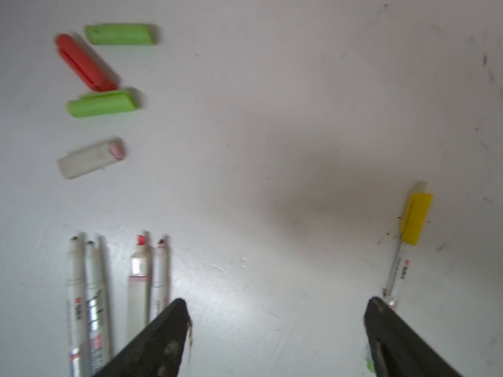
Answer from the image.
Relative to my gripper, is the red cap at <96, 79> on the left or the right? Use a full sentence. To center on the red cap at <96, 79>, the arm must translate left.
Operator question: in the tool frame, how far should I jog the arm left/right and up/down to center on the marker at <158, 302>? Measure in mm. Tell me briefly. It's 88 mm left and 58 mm down.
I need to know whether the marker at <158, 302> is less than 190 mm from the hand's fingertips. Yes.
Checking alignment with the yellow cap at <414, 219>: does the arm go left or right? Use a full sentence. To center on the yellow cap at <414, 219>, the arm must translate right.
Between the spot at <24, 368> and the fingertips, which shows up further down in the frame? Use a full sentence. In the frame, the spot at <24, 368> appears further down.
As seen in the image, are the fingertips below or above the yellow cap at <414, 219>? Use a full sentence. The fingertips appear below the yellow cap at <414, 219> in the image.
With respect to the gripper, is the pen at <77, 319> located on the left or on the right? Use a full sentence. Compared with the jaws, the pen at <77, 319> is off to the left.
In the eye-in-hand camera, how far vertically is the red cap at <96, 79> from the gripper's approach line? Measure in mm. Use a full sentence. To line the gripper up with the red cap at <96, 79> in its own frame, it must move 85 mm up.
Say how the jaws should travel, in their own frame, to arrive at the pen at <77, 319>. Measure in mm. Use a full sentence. It's 145 mm left, 63 mm down and 38 mm forward in the gripper's frame.
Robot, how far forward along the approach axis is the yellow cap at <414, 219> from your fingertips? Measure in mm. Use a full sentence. In the pointing direction, the distance still to close between the jaws and the yellow cap at <414, 219> is 86 mm.
